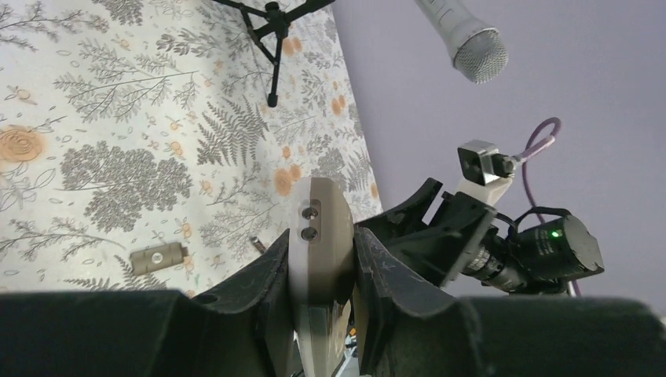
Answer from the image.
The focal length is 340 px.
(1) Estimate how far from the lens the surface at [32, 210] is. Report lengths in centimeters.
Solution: 27.2 cm.
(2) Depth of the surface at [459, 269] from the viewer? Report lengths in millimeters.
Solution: 328 mm.
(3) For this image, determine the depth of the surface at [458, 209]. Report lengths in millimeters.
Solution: 342 mm.
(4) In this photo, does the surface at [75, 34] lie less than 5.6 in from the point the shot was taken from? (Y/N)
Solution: N.
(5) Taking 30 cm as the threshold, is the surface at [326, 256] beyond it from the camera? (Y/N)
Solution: N.
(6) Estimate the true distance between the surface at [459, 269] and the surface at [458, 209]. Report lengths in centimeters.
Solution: 5.9 cm.
